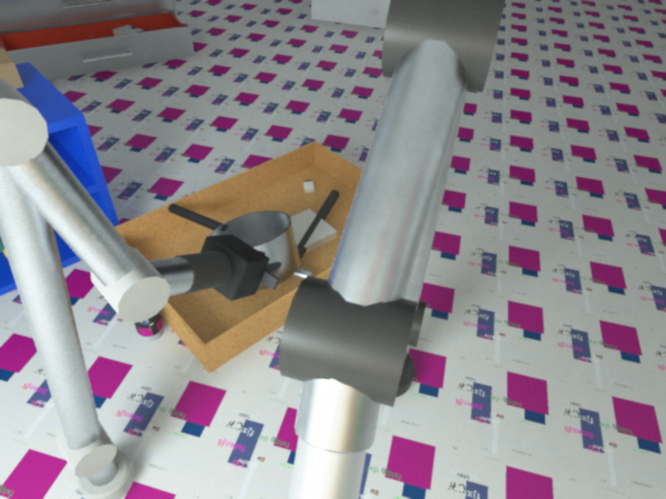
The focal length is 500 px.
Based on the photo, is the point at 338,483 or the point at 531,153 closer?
the point at 338,483

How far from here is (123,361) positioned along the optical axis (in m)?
0.913

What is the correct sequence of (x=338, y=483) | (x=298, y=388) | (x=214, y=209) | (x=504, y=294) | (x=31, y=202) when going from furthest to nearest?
(x=214, y=209) > (x=504, y=294) > (x=298, y=388) > (x=31, y=202) > (x=338, y=483)

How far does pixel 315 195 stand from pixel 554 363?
2.269ft

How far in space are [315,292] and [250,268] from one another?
0.304 meters

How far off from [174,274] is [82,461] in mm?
307

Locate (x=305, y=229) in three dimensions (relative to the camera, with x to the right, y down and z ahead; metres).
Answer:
(-0.064, -0.048, 1.169)

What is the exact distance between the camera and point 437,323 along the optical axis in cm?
100.5

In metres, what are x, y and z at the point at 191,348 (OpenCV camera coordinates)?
(-0.260, 0.181, 0.916)

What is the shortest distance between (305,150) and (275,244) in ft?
1.597

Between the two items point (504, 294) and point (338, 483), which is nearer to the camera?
point (338, 483)

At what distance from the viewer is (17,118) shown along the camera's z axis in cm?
38.1

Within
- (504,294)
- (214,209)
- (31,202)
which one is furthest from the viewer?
(214,209)

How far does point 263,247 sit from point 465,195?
25.52 inches

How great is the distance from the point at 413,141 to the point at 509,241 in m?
0.926

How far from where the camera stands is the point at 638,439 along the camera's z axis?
83.7 cm

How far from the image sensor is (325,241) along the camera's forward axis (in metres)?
1.164

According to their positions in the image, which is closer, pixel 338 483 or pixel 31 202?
pixel 338 483

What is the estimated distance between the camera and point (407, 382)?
34.02 inches

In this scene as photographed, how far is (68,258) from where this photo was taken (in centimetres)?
108.0

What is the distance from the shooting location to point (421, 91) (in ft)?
1.184

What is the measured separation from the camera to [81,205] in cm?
44.0

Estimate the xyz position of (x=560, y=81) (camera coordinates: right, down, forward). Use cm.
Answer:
(87.4, -64.7, 191.1)
